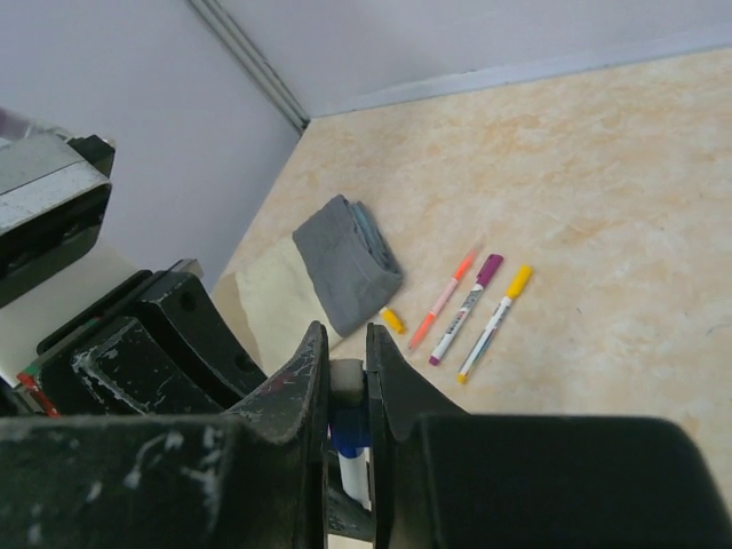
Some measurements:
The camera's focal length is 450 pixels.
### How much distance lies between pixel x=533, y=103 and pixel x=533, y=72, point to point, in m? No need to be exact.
Roughly 0.06 meters in a straight line.

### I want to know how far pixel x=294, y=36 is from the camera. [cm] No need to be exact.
77 centimeters from the camera.

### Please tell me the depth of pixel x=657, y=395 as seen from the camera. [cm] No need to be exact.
Close to 35 centimeters.

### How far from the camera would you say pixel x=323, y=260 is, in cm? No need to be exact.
Maybe 60 centimeters.

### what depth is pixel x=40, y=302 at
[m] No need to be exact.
It's about 0.15 meters away.

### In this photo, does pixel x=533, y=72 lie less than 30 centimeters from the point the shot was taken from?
No.

